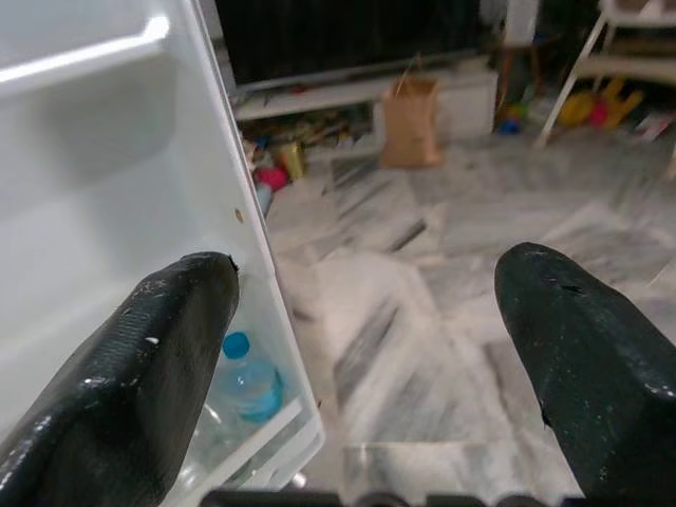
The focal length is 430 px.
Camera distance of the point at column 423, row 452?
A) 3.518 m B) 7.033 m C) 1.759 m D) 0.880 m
D
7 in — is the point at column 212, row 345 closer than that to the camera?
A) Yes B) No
A
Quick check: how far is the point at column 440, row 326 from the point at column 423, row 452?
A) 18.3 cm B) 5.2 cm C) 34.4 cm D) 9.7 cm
C
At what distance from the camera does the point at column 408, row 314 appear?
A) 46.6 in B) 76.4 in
A
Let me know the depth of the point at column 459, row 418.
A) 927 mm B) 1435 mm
A
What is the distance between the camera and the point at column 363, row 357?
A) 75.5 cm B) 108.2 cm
B
